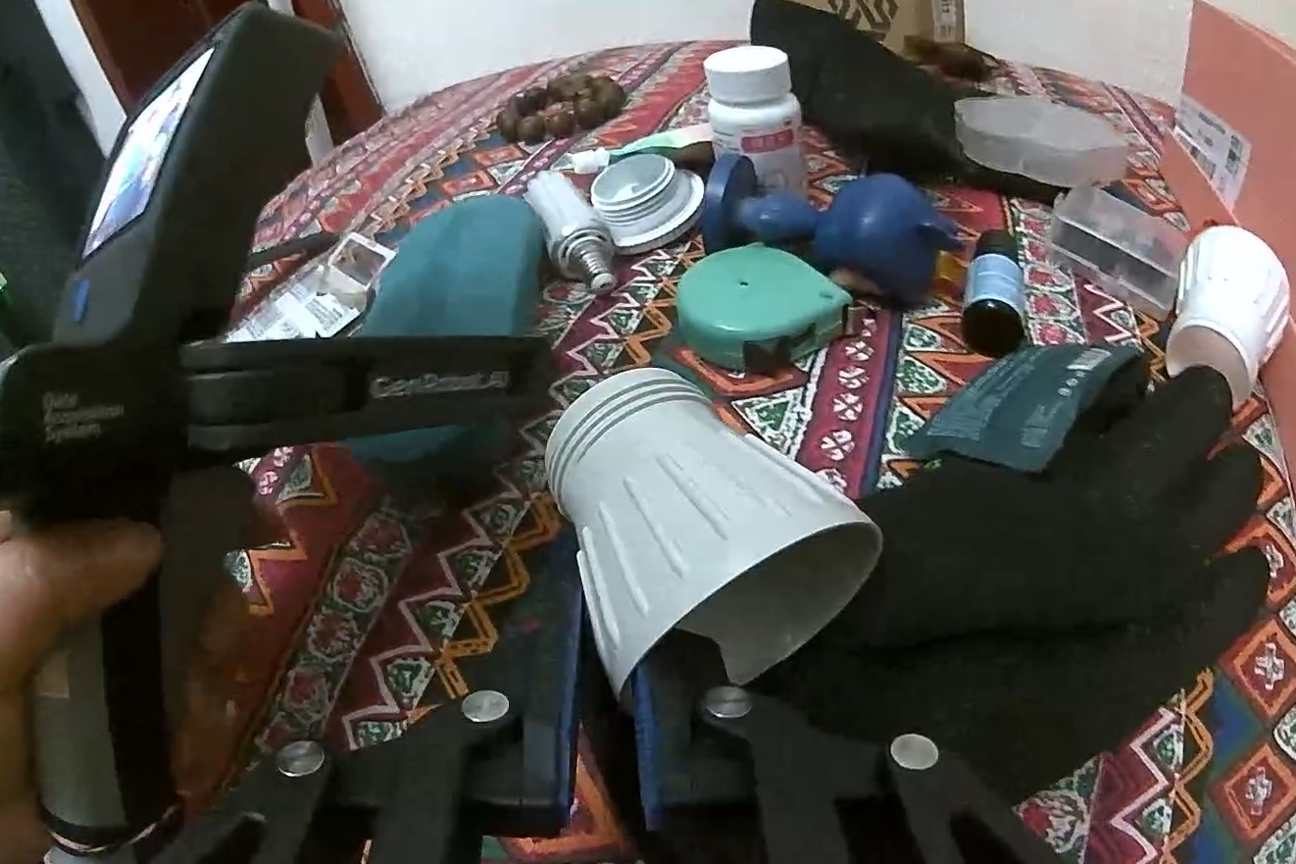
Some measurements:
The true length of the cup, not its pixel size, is 2.5 inches.
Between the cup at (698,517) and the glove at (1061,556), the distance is 4.0 inches.
